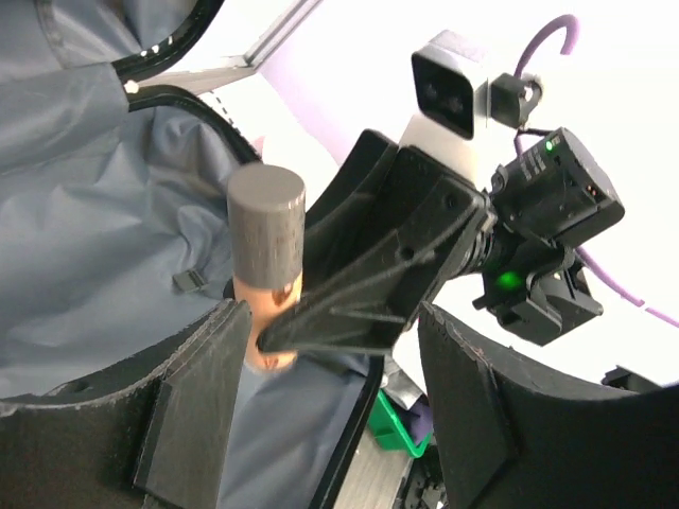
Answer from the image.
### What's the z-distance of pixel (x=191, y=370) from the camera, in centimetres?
Approximately 9.2 centimeters.

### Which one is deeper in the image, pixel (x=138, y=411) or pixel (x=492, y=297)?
My answer is pixel (x=492, y=297).

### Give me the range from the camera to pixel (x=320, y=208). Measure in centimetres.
I'd say 22.9 centimeters.

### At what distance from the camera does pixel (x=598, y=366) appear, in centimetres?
I'd say 72.2 centimeters.

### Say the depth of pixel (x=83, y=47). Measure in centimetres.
36.8 centimeters, roughly.

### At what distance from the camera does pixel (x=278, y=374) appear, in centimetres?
About 51.6 centimeters from the camera.

